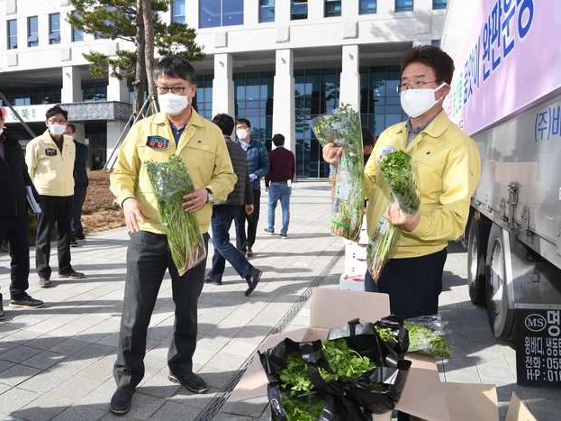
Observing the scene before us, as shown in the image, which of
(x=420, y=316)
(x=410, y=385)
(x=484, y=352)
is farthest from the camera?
(x=484, y=352)

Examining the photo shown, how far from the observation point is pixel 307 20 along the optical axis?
27.8 meters

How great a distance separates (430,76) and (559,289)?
5.63 ft

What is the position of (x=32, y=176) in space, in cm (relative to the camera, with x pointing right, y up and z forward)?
(-327, 45, 619)

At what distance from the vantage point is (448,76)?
2.43 m

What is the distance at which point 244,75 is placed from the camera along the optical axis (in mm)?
32640

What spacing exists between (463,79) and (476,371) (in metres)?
3.92

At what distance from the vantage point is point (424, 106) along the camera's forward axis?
2.41m

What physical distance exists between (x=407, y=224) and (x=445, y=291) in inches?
168

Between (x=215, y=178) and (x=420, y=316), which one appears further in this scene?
(x=215, y=178)

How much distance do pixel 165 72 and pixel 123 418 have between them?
7.24ft

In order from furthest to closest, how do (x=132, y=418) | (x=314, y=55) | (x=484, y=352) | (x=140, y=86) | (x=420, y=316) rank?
(x=314, y=55)
(x=140, y=86)
(x=484, y=352)
(x=132, y=418)
(x=420, y=316)

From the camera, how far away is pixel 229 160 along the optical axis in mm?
3313

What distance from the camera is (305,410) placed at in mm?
1499

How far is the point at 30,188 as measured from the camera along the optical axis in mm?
5109

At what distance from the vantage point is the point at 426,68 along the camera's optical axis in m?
2.40

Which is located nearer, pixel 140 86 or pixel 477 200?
pixel 477 200

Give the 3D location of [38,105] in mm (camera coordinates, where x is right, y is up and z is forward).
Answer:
(-19979, 8695, 38620)

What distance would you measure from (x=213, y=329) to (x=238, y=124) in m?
4.18

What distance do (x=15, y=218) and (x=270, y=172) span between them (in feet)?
18.0

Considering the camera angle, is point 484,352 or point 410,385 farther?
point 484,352

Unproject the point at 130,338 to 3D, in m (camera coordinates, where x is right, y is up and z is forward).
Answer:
(-0.96, -0.82, 2.99)

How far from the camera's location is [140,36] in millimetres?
18658
